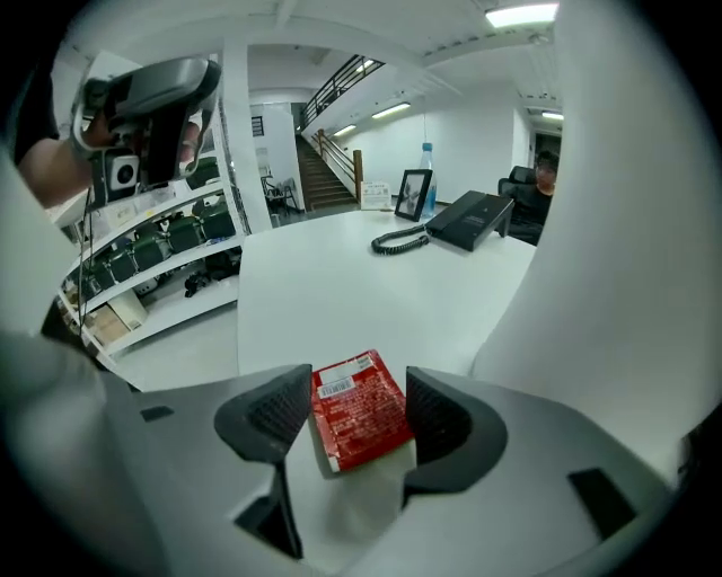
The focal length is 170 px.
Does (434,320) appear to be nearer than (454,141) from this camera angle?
Yes

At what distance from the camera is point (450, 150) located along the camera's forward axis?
266.6 cm

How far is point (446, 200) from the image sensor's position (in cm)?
327.9

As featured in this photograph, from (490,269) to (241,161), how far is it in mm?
1829

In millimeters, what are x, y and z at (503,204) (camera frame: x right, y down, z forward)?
(309, -171, 281)

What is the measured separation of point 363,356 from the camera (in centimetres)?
12.6

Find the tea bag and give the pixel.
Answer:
[355,411]

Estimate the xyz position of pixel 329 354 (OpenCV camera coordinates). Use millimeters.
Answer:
(-26, 61, 139)

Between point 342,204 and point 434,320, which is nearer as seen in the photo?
point 434,320

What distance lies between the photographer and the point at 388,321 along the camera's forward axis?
0.549 feet

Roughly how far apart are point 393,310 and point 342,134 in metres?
6.798

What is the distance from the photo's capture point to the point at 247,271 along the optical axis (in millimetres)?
281

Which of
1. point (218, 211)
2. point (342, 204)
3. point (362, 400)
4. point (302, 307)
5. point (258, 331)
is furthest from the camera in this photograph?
point (342, 204)

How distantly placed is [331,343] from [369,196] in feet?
2.086

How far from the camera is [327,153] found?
13.708 feet

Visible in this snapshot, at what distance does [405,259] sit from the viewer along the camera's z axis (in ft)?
0.898

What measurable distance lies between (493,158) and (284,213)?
4377 millimetres

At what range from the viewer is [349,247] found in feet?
1.108
